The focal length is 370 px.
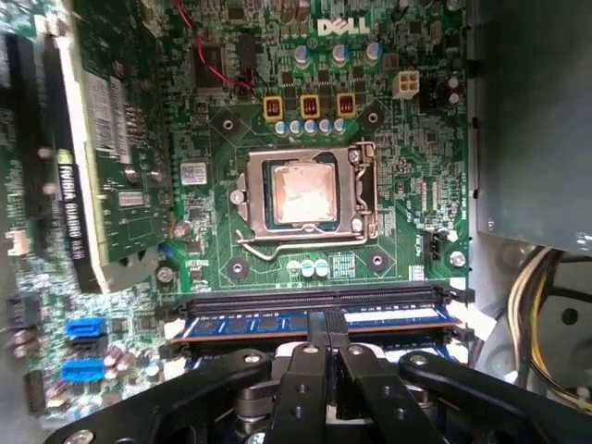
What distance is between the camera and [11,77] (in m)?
0.18

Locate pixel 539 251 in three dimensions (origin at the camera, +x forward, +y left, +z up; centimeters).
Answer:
(18.6, -12.5, -1.3)

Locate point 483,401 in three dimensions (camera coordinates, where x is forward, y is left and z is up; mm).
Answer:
(90, -46, -44)

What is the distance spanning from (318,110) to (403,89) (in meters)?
0.04

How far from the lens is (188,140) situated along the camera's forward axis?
0.19 m

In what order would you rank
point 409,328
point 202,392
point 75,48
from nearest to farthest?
1. point 202,392
2. point 75,48
3. point 409,328

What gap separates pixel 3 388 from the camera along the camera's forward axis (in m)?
0.18

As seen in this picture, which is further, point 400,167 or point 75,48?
point 400,167

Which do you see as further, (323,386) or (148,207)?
(148,207)

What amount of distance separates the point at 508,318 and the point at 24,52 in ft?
0.97

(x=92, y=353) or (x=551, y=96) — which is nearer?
(x=551, y=96)

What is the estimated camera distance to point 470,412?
9.4 centimetres

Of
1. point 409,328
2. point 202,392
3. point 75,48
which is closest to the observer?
point 202,392

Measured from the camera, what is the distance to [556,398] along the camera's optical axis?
0.20 m

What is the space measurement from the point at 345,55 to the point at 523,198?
0.352 feet

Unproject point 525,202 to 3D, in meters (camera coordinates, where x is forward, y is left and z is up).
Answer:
(0.161, -0.102, 0.011)

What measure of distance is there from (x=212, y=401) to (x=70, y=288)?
0.465ft

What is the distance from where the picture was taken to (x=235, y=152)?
0.19 m

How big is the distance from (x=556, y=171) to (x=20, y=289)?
0.26 metres

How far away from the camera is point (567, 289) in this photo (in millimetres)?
209

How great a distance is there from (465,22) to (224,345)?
0.672 feet

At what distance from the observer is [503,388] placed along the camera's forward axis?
9.3cm

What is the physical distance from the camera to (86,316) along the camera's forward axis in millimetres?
198
